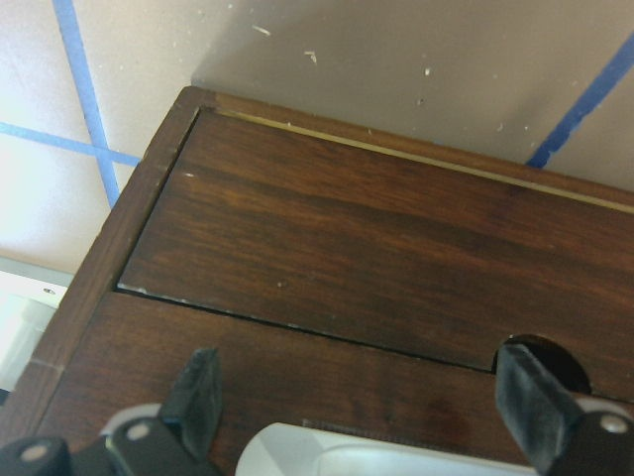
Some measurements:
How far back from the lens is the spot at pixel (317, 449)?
14.6 centimetres
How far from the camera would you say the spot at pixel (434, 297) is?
18.6 centimetres
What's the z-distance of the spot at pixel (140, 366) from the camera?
15.1 centimetres
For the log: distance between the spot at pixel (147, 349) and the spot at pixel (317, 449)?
6.5 centimetres
